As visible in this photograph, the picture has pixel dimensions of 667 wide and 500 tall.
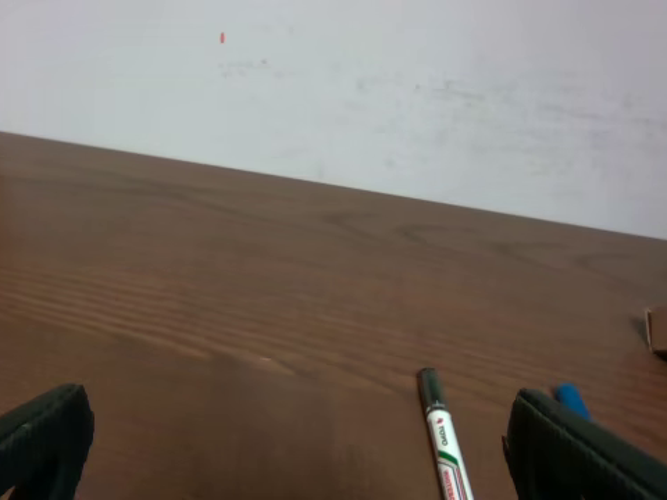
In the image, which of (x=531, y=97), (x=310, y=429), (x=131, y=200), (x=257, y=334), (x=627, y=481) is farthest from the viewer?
(x=531, y=97)

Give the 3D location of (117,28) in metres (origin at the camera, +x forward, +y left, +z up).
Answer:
(0.568, 0.284, 0.292)

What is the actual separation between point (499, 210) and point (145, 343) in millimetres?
490

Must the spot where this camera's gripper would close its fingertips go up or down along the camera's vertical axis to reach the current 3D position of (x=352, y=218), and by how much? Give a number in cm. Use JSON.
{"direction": "up", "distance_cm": 7.2}

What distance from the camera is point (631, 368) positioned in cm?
39.0

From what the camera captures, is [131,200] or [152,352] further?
[131,200]

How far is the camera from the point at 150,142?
0.640 meters

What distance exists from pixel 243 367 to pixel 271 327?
50 mm

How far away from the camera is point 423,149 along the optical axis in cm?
60.0

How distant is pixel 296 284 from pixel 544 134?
0.372 metres

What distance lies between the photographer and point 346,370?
0.337 m

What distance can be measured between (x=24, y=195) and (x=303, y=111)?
14.01 inches

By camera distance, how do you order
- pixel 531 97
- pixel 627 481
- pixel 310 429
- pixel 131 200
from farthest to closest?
1. pixel 531 97
2. pixel 131 200
3. pixel 310 429
4. pixel 627 481

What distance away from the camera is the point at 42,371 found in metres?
0.289

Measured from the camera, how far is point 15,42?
23.23 inches

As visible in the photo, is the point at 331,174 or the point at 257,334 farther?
the point at 331,174

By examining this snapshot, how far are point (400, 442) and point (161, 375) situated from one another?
0.544ft

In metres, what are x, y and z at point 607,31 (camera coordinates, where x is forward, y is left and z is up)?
(0.514, -0.297, 0.238)

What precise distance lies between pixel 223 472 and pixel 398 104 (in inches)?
18.53

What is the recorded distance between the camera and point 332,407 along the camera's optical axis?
0.998 feet

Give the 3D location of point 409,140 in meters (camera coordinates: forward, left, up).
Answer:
(0.597, -0.097, 0.142)

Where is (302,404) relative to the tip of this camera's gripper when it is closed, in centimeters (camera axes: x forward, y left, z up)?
(20.8, 1.3, -7.0)

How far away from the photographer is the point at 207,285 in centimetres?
40.0

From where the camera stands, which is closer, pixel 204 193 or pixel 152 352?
pixel 152 352

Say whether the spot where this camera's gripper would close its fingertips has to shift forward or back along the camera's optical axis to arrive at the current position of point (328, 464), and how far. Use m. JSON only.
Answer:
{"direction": "forward", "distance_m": 0.172}

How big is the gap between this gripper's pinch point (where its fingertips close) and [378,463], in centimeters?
20.6

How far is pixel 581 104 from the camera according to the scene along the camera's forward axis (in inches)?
21.78
